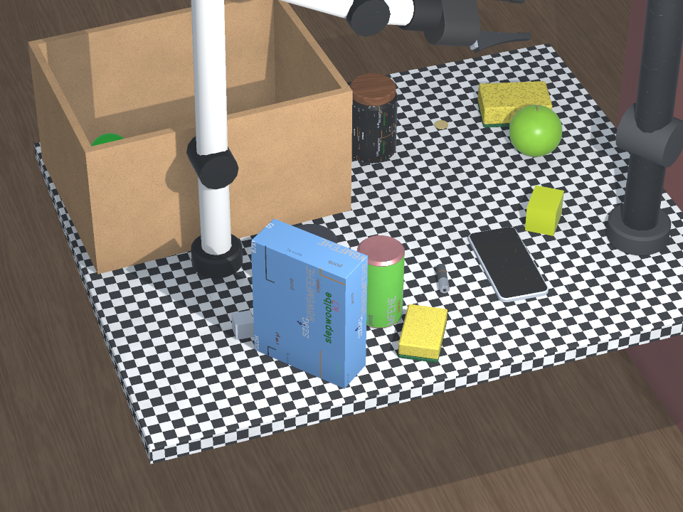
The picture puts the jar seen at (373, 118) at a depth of 285 centimetres.
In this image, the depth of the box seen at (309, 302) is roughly 246 centimetres.
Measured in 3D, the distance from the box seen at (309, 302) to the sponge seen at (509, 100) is 68 centimetres.
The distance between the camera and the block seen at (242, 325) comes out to 259 centimetres.
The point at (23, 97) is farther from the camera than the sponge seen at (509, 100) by 120 centimetres.
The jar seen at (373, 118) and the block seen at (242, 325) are 45 centimetres apart.
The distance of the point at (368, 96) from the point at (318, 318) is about 50 centimetres.
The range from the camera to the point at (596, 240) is 277 centimetres.
